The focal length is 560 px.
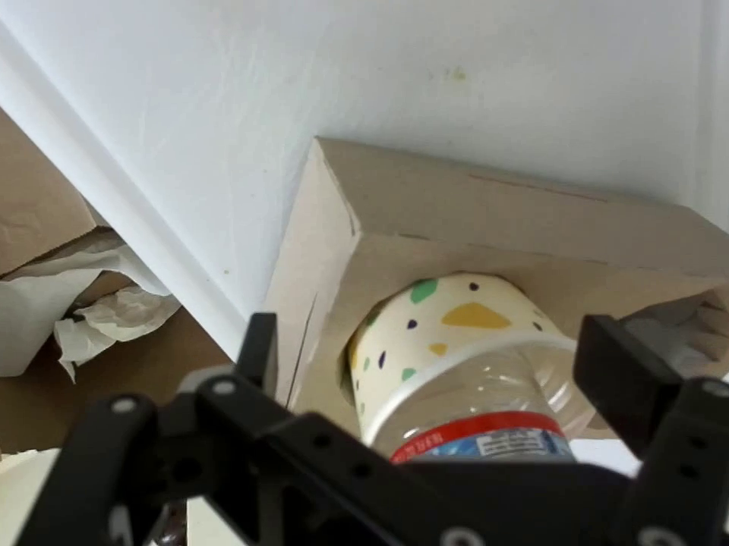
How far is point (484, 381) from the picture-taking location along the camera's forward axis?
16.7cm

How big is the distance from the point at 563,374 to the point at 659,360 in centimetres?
5.7

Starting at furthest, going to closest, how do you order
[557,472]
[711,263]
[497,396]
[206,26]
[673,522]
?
[711,263], [206,26], [497,396], [557,472], [673,522]

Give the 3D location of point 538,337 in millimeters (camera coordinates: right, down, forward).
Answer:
(52, 19, 173)

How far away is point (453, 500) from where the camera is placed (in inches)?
3.40

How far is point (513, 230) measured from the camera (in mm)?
210

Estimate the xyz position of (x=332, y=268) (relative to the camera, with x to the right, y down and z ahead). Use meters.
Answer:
(-0.011, -0.002, 0.192)

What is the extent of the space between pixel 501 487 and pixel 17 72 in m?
0.203

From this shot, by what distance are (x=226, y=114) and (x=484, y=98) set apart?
0.359 ft

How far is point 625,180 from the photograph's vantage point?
295 mm

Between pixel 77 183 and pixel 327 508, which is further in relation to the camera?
pixel 77 183

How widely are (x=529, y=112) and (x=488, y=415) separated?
0.150 metres

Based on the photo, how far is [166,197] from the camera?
0.232 meters

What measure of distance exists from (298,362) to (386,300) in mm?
47

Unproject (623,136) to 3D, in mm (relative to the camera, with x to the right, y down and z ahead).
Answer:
(122, -65, 277)

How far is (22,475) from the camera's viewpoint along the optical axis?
86.7 centimetres

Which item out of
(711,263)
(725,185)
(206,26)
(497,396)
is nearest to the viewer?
(497,396)

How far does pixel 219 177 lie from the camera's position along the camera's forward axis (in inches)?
9.17

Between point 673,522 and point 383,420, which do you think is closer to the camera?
point 673,522

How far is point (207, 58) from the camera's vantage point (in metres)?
0.201

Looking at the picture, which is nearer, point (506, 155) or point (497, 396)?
point (497, 396)

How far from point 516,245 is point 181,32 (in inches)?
5.53

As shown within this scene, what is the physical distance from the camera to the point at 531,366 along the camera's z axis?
0.592 ft
